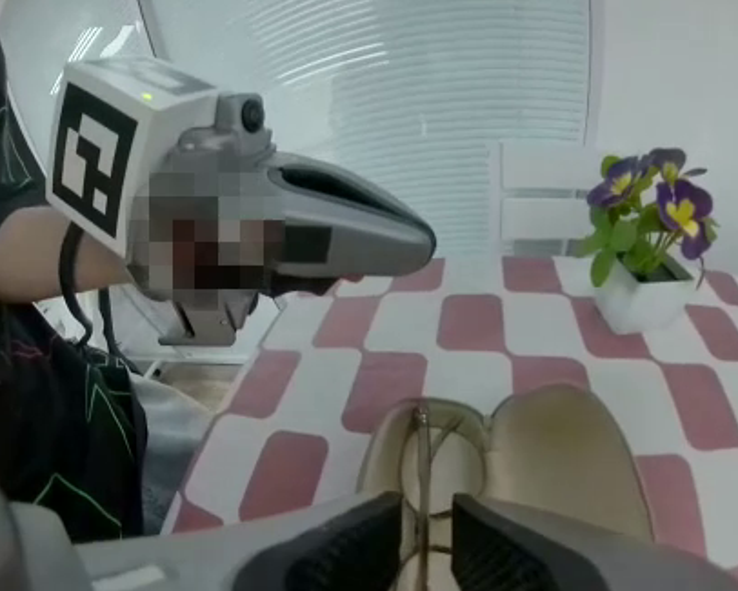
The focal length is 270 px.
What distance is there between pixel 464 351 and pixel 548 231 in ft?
1.888

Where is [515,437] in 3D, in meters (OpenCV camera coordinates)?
(0.084, 0.081, 0.130)

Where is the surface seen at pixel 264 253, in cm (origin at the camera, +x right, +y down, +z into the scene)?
(-4.7, -2.0, 12.8)

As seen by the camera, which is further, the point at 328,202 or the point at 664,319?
the point at 664,319

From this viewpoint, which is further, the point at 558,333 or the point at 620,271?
the point at 558,333

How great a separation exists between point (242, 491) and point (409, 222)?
0.231 metres

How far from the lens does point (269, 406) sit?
244 millimetres

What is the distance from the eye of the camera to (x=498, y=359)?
0.689 feet

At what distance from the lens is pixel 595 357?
179 mm

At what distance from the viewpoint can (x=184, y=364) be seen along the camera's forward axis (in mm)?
1531

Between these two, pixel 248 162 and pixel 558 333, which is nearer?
pixel 248 162

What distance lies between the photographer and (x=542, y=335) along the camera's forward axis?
0.707 ft

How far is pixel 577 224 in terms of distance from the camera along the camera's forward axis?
1.902 ft

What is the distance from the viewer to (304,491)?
17.0cm

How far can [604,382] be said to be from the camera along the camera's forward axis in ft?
0.520

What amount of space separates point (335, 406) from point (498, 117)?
2.249ft

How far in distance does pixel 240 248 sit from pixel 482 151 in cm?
67.2

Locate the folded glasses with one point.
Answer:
(424, 442)
